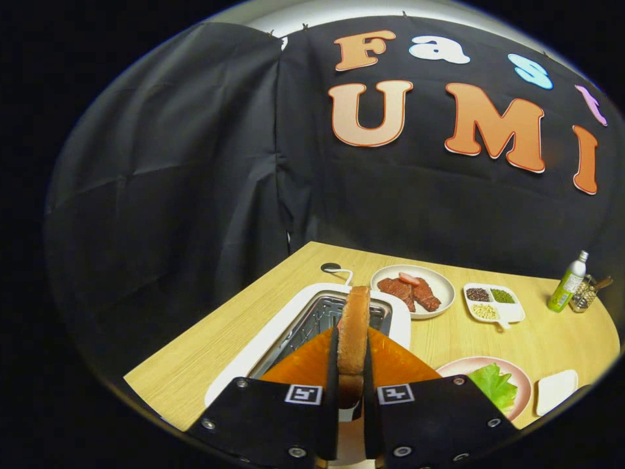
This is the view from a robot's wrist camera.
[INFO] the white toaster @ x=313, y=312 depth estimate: 192 mm
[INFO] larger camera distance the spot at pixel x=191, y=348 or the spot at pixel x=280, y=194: the spot at pixel x=280, y=194
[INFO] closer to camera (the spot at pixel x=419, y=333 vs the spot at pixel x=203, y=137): the spot at pixel x=419, y=333
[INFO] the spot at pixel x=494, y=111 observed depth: 383 mm
